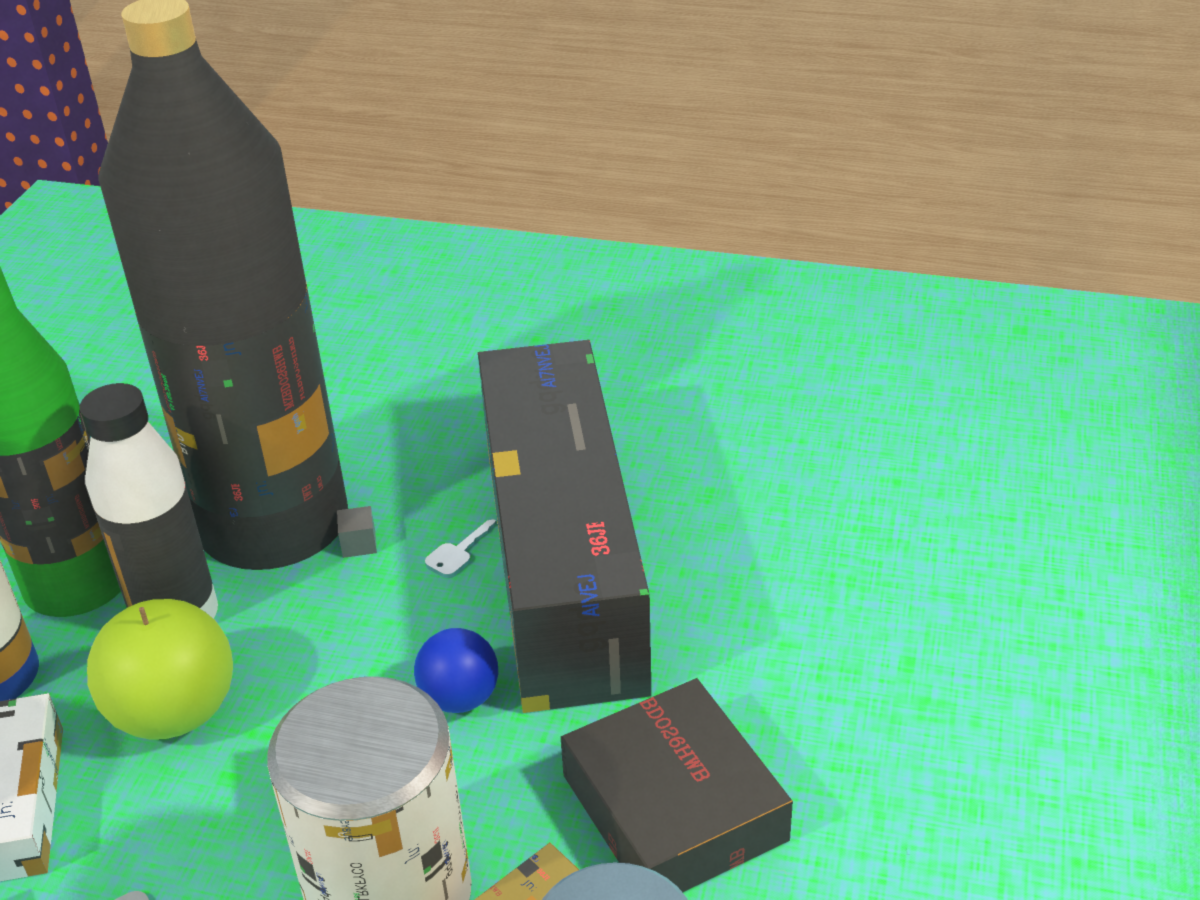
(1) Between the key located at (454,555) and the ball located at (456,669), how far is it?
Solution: 122 millimeters
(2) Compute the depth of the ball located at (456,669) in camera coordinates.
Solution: 744 millimeters
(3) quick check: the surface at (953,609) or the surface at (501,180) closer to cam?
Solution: the surface at (953,609)
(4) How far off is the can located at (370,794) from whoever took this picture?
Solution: 597 millimeters
